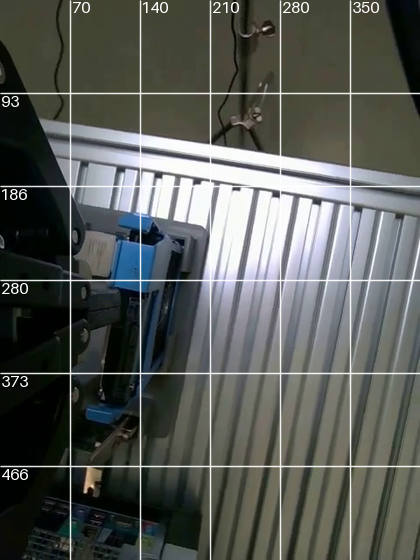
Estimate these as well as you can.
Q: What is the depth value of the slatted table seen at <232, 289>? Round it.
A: ~35 cm
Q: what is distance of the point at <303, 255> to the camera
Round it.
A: ~34 cm
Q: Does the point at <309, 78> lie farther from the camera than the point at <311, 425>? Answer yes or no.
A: yes
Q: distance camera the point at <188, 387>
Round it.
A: ~35 cm
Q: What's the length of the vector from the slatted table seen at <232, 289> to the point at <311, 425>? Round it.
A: ~16 cm
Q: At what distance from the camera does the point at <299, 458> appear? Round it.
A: ~34 cm
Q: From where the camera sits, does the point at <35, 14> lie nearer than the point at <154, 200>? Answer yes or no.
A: no
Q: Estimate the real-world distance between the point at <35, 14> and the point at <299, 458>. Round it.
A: ~166 cm
